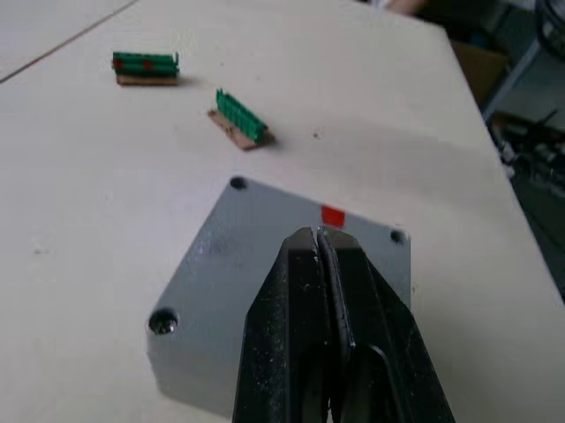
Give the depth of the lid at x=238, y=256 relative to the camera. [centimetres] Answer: 11.6 cm
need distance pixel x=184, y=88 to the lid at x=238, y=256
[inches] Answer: 7.9 in
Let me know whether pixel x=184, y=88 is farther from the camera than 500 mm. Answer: no
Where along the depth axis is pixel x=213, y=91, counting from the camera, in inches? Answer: 10.9 in
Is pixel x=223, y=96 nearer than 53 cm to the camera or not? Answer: yes
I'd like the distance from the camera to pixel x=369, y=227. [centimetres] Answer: 13.9 cm
